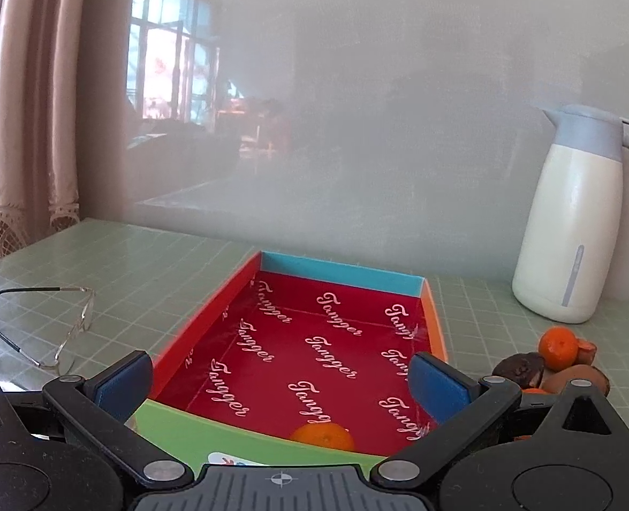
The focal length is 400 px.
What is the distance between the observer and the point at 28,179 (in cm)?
54.7

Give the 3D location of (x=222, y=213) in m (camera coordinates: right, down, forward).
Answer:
(-0.141, -0.065, 0.609)

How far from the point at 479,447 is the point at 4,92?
71.3 cm

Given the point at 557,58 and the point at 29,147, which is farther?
the point at 29,147

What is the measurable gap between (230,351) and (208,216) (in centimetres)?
35.1

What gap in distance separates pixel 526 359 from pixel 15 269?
0.543 meters

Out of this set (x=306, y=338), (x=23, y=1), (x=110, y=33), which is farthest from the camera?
(x=110, y=33)

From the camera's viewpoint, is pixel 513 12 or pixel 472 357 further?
pixel 513 12

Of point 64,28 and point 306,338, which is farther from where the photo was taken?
point 64,28

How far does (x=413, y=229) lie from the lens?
1.829ft

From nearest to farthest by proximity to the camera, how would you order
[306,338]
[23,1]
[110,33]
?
1. [306,338]
2. [23,1]
3. [110,33]

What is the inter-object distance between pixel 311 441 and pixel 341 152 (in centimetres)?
43.3

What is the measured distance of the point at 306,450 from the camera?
15.6 centimetres

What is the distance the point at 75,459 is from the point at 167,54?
0.637 m

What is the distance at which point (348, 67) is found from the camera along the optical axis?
50.9cm

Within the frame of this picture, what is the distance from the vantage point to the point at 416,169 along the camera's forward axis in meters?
0.533

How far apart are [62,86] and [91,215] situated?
0.251 m

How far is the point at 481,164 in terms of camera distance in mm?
511

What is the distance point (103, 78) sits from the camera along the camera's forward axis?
578mm

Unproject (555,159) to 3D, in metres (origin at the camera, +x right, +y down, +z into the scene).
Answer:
(0.287, -0.112, 0.403)

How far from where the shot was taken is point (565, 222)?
1.296 ft

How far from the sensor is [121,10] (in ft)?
1.754

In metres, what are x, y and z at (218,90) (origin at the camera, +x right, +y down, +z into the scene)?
(-0.140, -0.248, 0.553)
